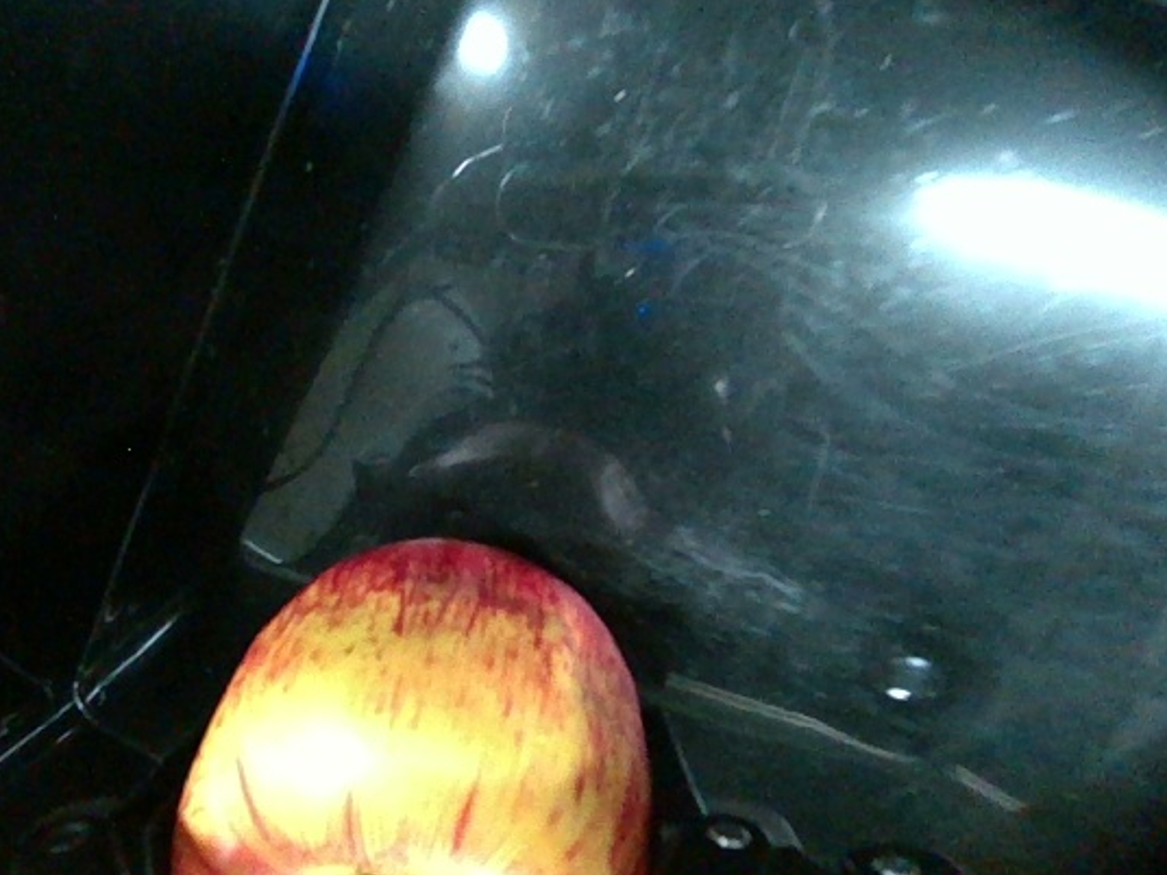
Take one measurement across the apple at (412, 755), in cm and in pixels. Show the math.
Real span: about 6.5 cm
Edges: (197, 755), (647, 755)
Span in the image = 647 - 197 = 450 px
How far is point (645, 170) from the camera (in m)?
0.140
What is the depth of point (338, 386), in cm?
16.3
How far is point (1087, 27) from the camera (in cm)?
12.2
